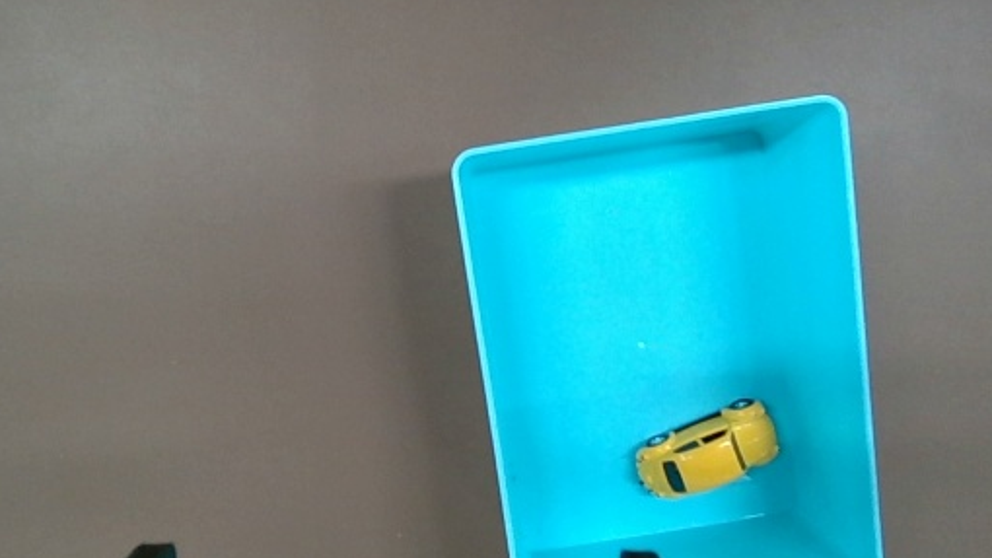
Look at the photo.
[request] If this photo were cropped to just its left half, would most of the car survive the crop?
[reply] no
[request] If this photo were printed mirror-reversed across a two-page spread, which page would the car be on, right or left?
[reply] left
